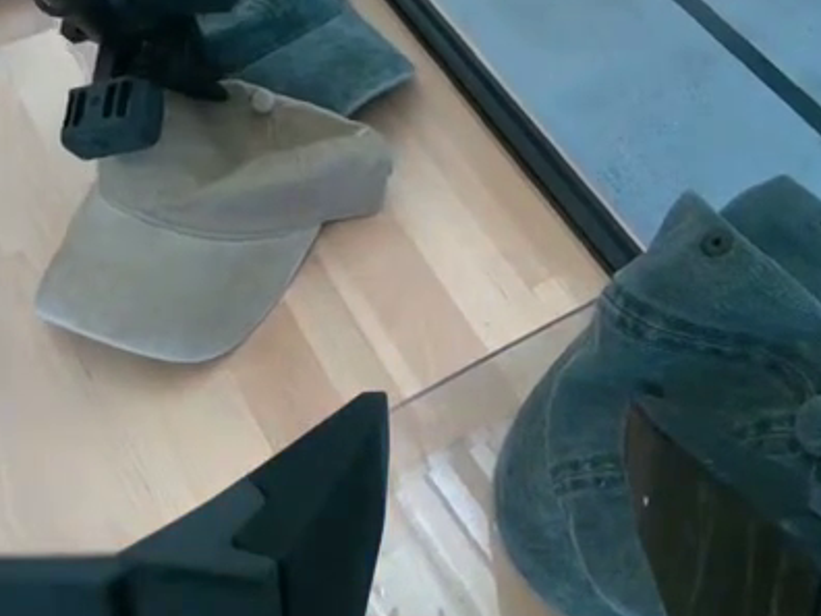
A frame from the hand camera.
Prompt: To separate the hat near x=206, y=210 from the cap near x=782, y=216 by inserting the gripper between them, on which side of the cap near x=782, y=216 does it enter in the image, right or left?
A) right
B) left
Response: B

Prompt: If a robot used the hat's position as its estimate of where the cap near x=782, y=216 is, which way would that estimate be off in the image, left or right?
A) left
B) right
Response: A

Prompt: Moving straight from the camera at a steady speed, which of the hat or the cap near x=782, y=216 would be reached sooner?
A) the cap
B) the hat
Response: A

